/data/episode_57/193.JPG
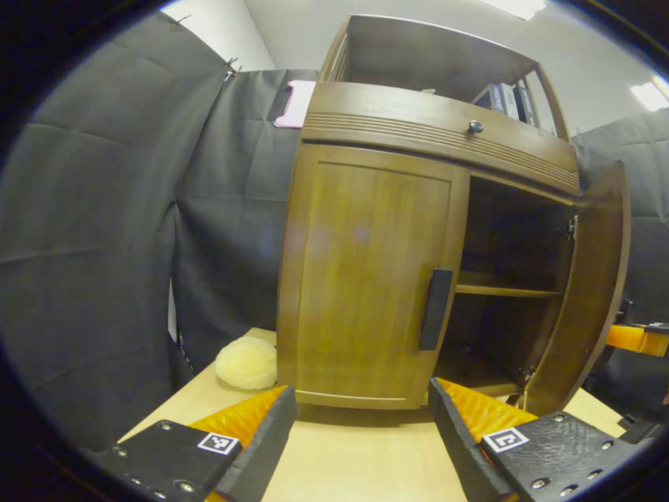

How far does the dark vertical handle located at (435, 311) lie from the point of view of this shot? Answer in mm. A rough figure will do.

The dark vertical handle located at (435, 311) sits about 265 mm away.

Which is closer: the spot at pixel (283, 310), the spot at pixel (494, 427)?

The spot at pixel (494, 427) is in front.

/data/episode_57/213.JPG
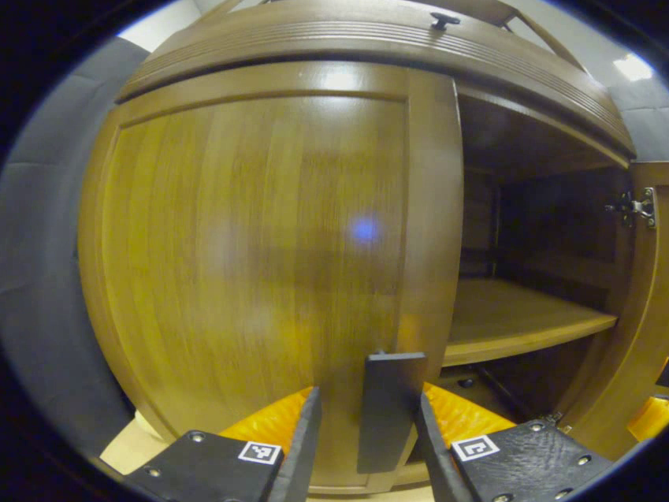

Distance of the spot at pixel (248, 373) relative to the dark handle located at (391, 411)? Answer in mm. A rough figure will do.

roughly 67 mm

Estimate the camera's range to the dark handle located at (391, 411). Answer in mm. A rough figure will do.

It's about 87 mm away.

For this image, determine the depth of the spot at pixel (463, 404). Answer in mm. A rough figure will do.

It's about 73 mm away.

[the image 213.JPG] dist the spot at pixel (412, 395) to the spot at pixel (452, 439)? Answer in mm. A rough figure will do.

Best guess: 34 mm.

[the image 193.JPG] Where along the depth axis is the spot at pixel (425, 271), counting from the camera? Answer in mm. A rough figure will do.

Around 273 mm.

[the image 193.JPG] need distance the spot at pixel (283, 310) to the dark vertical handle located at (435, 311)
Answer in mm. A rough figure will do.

approx 177 mm

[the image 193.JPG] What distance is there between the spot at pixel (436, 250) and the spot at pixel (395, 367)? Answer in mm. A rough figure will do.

Around 174 mm.

